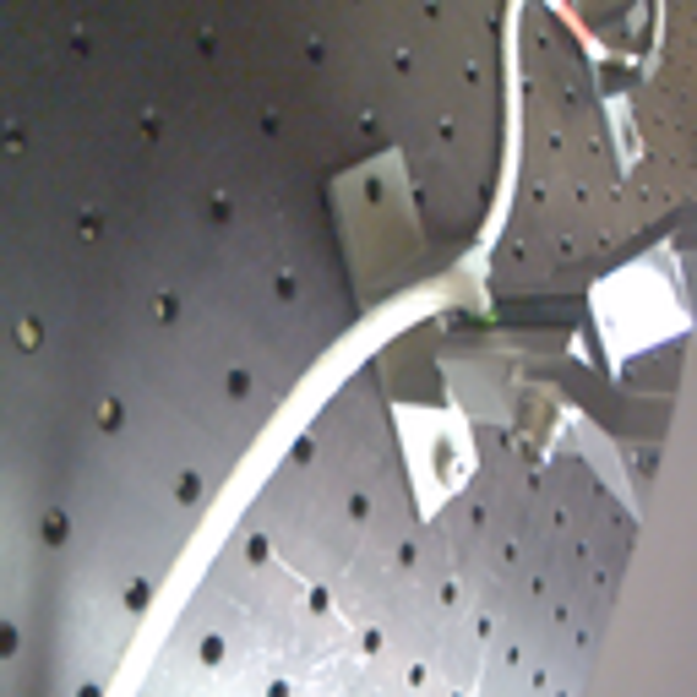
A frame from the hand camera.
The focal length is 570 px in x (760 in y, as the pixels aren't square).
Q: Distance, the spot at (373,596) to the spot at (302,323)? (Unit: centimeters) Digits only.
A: 6.9
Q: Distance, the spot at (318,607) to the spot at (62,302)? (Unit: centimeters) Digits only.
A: 9.9
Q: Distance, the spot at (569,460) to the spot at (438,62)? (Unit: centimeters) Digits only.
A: 13.8
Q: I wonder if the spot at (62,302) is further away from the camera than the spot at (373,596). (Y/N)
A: N
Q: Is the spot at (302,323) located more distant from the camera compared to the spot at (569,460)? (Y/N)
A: N
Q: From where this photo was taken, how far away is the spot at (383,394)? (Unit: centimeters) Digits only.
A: 17.6
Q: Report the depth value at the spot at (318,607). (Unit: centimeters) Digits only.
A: 16.6
